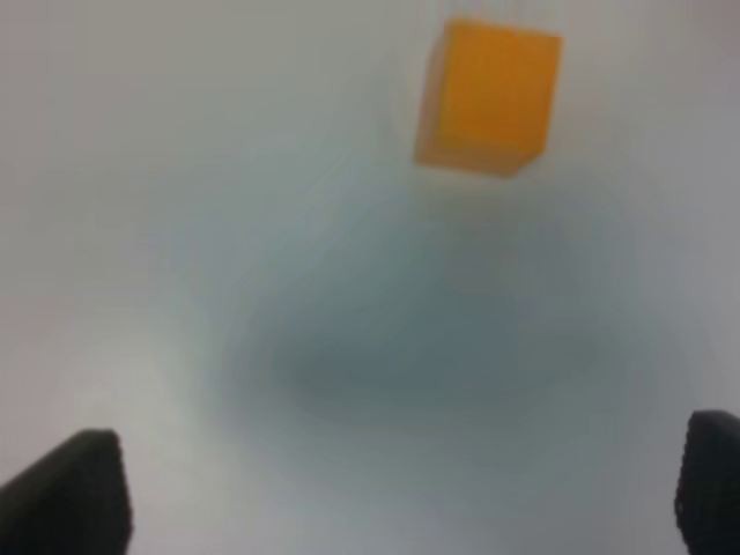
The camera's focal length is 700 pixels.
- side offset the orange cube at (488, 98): right: 4.0 cm
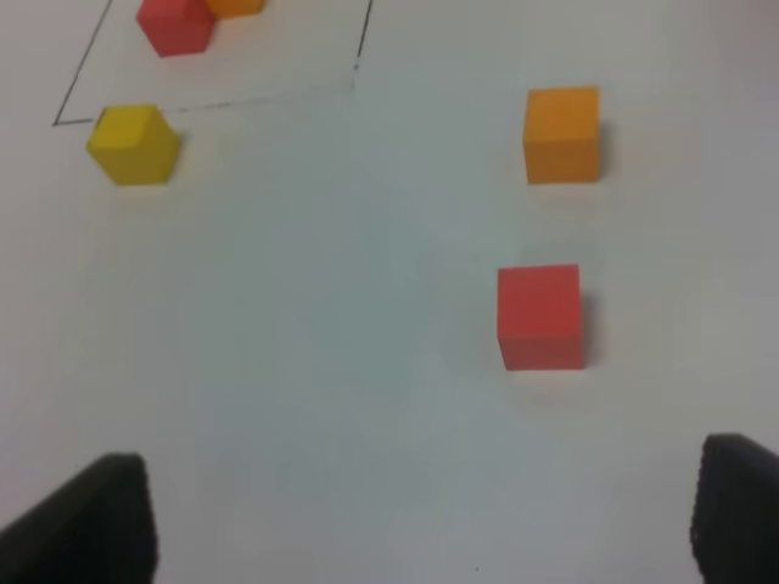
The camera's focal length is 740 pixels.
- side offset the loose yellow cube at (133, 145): left: 16.1 cm
